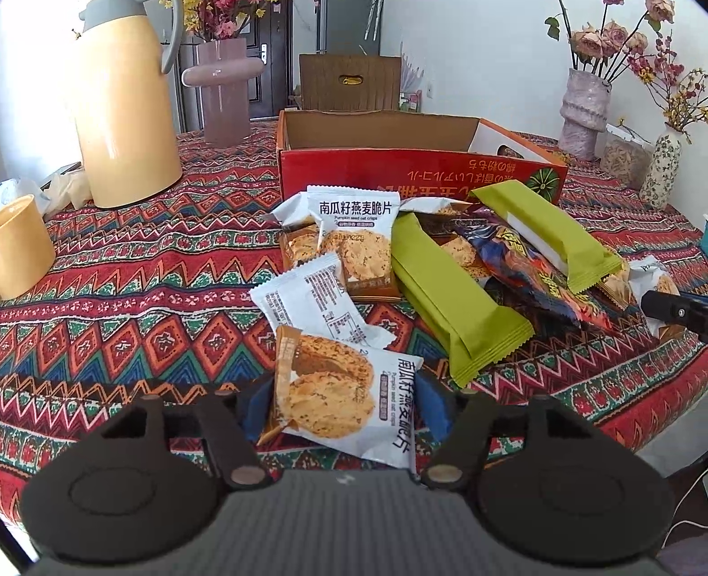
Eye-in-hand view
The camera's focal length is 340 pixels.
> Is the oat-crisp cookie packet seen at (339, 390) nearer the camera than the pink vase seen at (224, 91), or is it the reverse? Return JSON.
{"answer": "oat-crisp cookie packet"}
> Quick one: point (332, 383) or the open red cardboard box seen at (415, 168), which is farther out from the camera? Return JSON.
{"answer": "open red cardboard box seen at (415, 168)"}
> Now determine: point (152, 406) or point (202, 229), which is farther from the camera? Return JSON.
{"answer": "point (202, 229)"}
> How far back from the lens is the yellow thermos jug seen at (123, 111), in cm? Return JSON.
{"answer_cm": 28.2}
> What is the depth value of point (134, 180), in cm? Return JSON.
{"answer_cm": 33.5}
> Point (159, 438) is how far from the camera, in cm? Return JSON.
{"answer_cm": 6.8}
